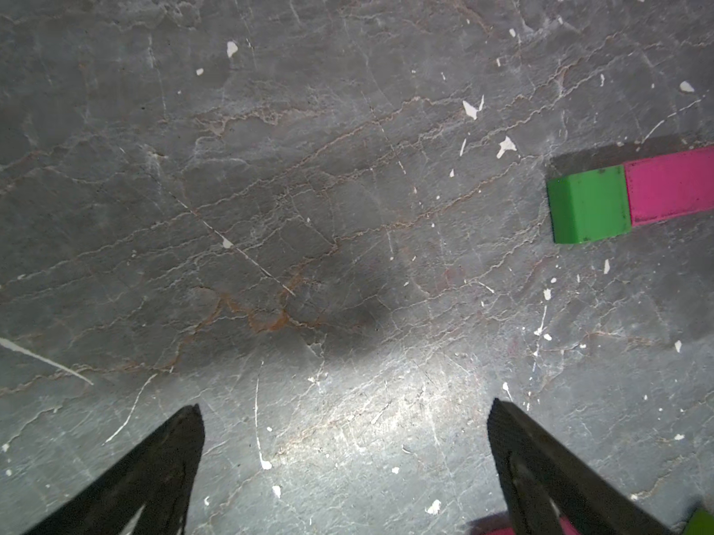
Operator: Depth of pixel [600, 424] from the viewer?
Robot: Roughly 6.5 inches.
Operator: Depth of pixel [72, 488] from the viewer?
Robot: Roughly 4.9 inches.
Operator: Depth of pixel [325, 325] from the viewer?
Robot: Roughly 5.4 inches.
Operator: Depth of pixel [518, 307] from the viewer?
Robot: Roughly 6.1 inches.
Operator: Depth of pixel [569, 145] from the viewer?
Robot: Roughly 6.1 inches.
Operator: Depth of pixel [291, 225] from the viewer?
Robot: Roughly 5.2 inches.
